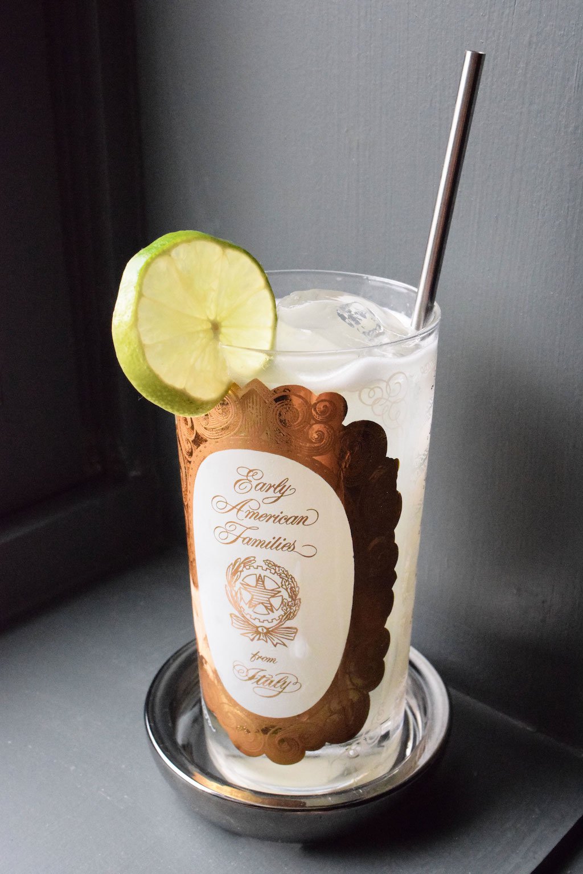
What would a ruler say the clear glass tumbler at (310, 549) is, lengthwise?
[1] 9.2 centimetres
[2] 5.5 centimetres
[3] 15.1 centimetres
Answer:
[3] 15.1 centimetres
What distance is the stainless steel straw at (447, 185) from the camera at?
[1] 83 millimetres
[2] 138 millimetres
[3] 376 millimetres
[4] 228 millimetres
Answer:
[3] 376 millimetres
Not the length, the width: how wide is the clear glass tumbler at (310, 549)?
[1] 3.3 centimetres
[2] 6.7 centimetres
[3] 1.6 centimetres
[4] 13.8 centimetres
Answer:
[2] 6.7 centimetres
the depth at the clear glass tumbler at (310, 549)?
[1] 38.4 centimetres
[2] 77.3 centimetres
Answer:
[1] 38.4 centimetres
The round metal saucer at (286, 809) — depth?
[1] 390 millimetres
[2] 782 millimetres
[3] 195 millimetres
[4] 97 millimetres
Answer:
[1] 390 millimetres
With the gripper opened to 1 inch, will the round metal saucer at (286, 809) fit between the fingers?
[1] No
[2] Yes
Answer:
[1] No
